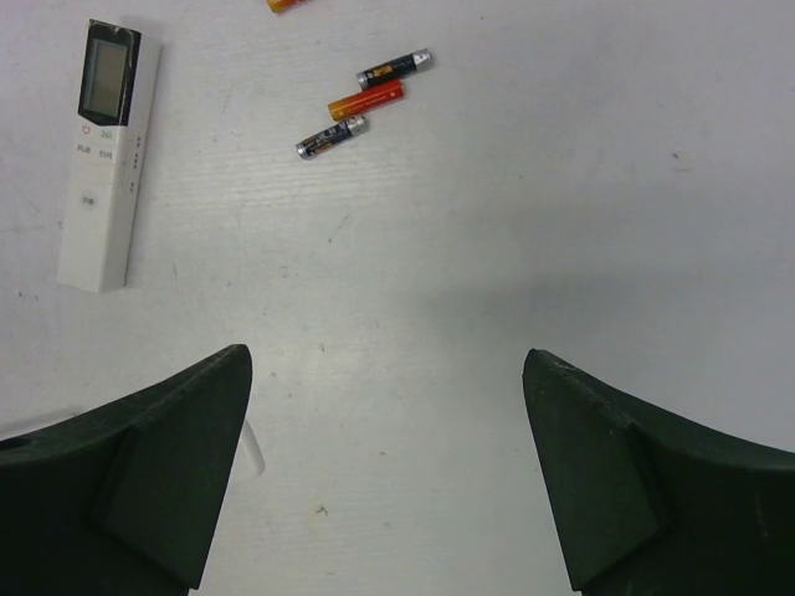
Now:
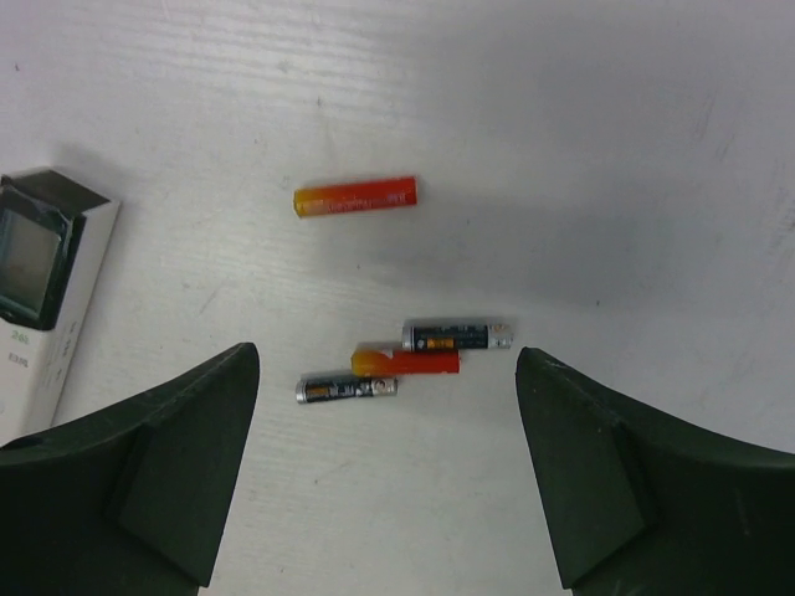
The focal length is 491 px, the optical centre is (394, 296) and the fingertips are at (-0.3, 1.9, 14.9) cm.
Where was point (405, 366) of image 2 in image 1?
[366, 103]
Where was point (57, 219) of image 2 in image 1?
[124, 33]
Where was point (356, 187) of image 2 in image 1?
out of view
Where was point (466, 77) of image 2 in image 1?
out of view
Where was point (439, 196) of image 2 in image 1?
out of view
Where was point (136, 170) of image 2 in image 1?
[167, 19]
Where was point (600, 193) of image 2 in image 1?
out of view
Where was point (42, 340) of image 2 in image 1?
[121, 134]
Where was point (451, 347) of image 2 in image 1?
[391, 71]
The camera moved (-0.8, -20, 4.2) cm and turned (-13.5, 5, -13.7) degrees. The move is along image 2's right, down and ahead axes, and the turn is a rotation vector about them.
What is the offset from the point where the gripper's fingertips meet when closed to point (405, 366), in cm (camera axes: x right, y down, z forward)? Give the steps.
Same point in image 1: (366, 103)
Lens distortion: small
With the camera's turn undone = (366, 103) rotated by (13.5, -5, 13.7) degrees = (385, -55)
Shift in y = -55 − 366 = -421 px
Pixels from centre = -55 − 296 = -351 px
Depth = (focal length × move down − pixels from centre × move ahead) ÷ shift = (491 × (-20) − (-351) × 4.2) ÷ (-421) = (-9820 − (-1474.2)) ÷ (-421) = -8345.8 ÷ (-421) = 19.8 cm
Right of the camera = (x − centre x) × depth ÷ focal length = (405 − 394) × 19.8 ÷ 491 = 0.4 cm
Down from the camera = (y − centre y) × depth ÷ focal length = (366 − 296) × 19.8 ÷ 491 = 2.8 cm
Offset = (right, down, depth) − fingertips = (0.4, 2.8, 19.8) − (-0.3, 1.9, 14.9) = (0.7, 0.9, 4.9) cm
Would closing now pinch that exact spot? no
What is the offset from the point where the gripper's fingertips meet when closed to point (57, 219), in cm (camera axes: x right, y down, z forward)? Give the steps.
Same point in image 1: (124, 33)
Lens distortion: small
With the camera's turn undone = (124, 33) rotated by (13.5, -5, 13.7) degrees = (108, -246)
Shift in y = -246 − 219 = -465 px
Pixels from centre = -246 − 296 = -542 px
Depth = (focal length × move down − pixels from centre × move ahead) ÷ shift = (491 × (-20) − (-542) × 4.2) ÷ (-465) = (-9820 − (-2276.4)) ÷ (-465) = -7543.6 ÷ (-465) = 16.2 cm
Right of the camera ≈ -11.3 cm
Down from the camera ≈ -2.6 cm
Offset = (right, down, depth) − fingertips = (-11.3, -2.6, 16.2) − (-0.3, 1.9, 14.9) = (-11.0, -4.5, 1.3) cm
Would closing now pinch that exact spot? no
